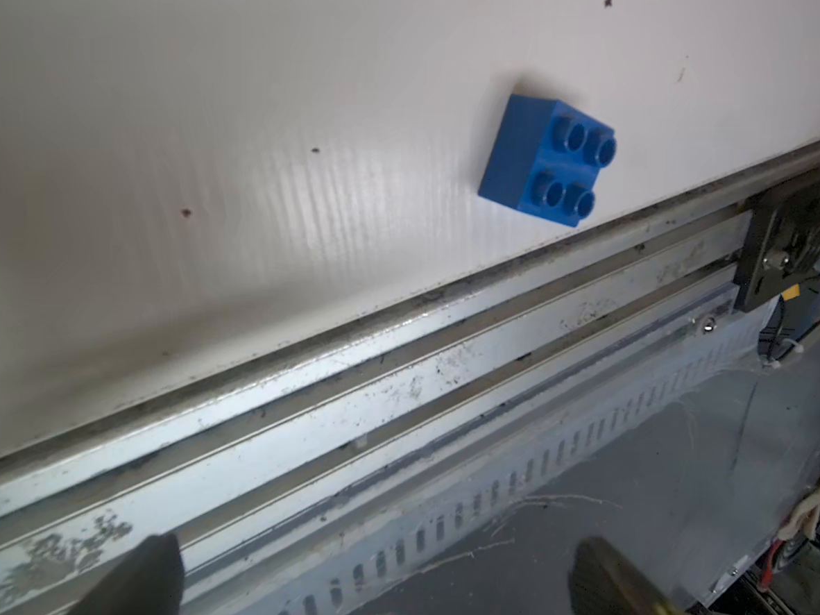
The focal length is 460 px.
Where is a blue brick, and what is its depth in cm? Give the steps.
Pixel: (552, 153)
Edges: (495, 141), (597, 175)
Apparent span = sqrt((597 - 495)^2 + (175 - 141)^2) = 108 px
True span ≈ 3.5 cm
Depth = focal length * true span / apparent span = 460 * 3.5 / 108 = 14.9 cm
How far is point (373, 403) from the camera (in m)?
0.167
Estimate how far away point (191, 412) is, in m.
0.133
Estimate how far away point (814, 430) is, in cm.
50.0
